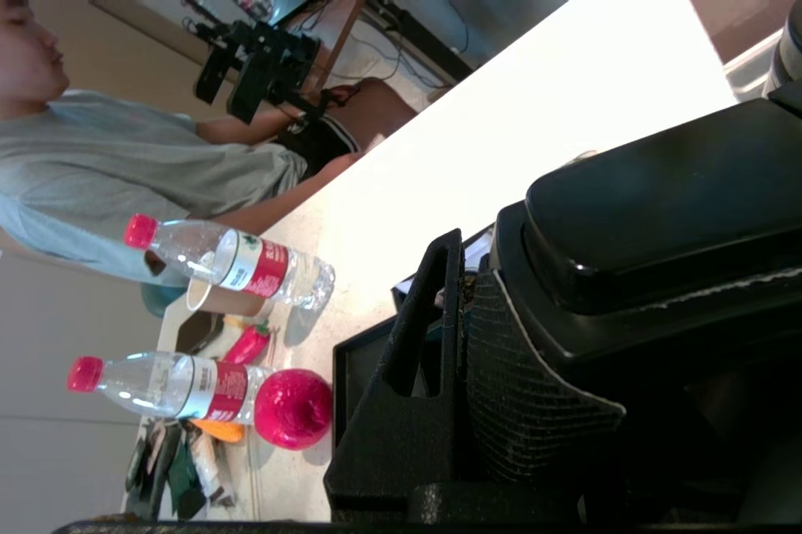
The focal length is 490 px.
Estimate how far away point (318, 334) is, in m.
0.571
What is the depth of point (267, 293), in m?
0.538
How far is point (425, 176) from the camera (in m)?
0.508
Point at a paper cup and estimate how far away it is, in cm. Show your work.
Location: (212, 299)
Opposite edges: (186, 293), (259, 313)
Apparent size = √((259 − 186)² + (313 − 293)²) = 76 px
True size ≈ 9.7 cm
Depth = focal length × true size / apparent size = 490 × 9.7 / 76 = 62.5 cm
